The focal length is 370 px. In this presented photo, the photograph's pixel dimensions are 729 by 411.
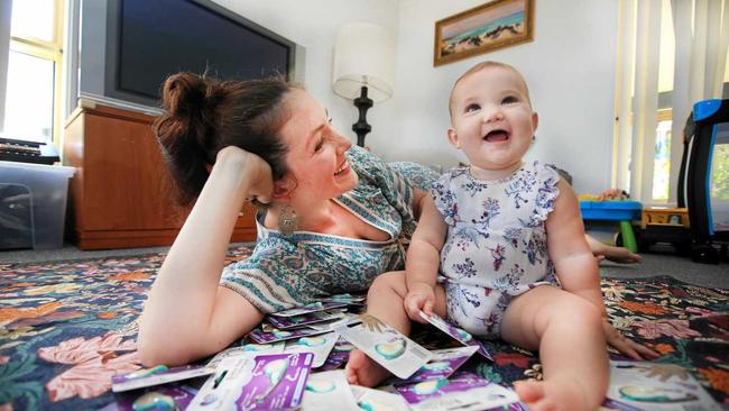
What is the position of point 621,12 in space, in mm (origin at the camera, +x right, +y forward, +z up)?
(1680, 2426, 1256)

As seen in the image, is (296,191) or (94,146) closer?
(296,191)

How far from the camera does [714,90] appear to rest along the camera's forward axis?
7.20 ft

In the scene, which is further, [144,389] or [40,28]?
[40,28]

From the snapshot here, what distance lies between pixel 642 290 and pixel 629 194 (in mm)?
1675

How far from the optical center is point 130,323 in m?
0.69

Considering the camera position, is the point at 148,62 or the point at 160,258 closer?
the point at 160,258

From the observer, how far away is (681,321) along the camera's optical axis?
2.41 ft

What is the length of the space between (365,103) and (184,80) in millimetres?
2212

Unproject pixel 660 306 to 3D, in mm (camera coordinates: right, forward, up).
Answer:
(687, 864, -233)

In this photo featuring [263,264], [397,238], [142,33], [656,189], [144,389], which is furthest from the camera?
[656,189]

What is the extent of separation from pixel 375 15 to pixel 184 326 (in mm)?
3498

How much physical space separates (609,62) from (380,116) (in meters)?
1.77

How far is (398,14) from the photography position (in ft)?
11.8

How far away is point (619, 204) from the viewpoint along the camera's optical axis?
2.09m

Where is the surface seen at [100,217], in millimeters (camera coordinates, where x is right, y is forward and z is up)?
(-1201, 1689, -54)

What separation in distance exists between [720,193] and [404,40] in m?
2.71

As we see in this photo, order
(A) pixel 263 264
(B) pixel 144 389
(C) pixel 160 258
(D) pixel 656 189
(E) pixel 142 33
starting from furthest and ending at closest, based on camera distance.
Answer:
(D) pixel 656 189, (E) pixel 142 33, (C) pixel 160 258, (A) pixel 263 264, (B) pixel 144 389

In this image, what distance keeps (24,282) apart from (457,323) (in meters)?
1.18

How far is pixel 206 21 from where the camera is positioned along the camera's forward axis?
2133mm

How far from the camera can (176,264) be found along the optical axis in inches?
19.6

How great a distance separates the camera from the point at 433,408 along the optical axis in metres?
0.38

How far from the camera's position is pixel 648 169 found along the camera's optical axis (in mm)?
2355
